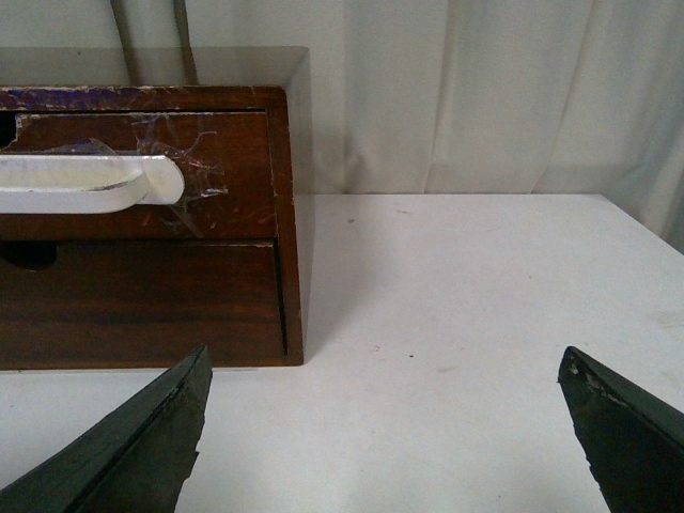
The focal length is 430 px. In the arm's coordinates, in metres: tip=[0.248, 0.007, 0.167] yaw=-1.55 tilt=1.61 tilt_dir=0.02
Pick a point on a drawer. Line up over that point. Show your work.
Drawer: pixel (134, 304)
Spot straight below the gripper: below the image
Gap right in the image ≈ -0.156 m
Gap up in the image ≈ 0.172 m
Image right, in the arm's axes = (cos(yaw), sin(yaw)) = (cos(-1.55), sin(-1.55)) = (0.021, -1.000)
Image up, in the arm's axes = (-sin(yaw), cos(yaw)) = (1.000, 0.021)
Move = gap right × image right + gap up × image up = -0.156 × (0.021, -1.000) + 0.172 × (1.000, 0.021) = (0.169, 0.160) m
Goal = tip + move = (0.248, 0.007) + (0.169, 0.160) = (0.417, 0.167) m
Distance to move = √(0.169² + 0.160²) = 0.233 m
Lined up to begin with (within 0.02 m)? 0.233 ≥ 0.02, so no
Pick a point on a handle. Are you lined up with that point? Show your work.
Handle: pixel (100, 179)
Spot straight below the gripper: below the image
Gap right in the image ≈ -0.149 m
Gap up in the image ≈ 0.163 m
Image right, in the arm's axes = (cos(yaw), sin(yaw)) = (cos(-1.55), sin(-1.55)) = (0.021, -1.000)
Image up, in the arm's axes = (-sin(yaw), cos(yaw)) = (1.000, 0.021)
Move = gap right × image right + gap up × image up = -0.149 × (0.021, -1.000) + 0.163 × (1.000, 0.021) = (0.160, 0.152) m
Goal = tip + move = (0.248, 0.007) + (0.160, 0.152) = (0.408, 0.159) m
Distance to move = √(0.160² + 0.152²) = 0.221 m
Lined up (within 0.02 m)? 0.221 ≥ 0.02, so no
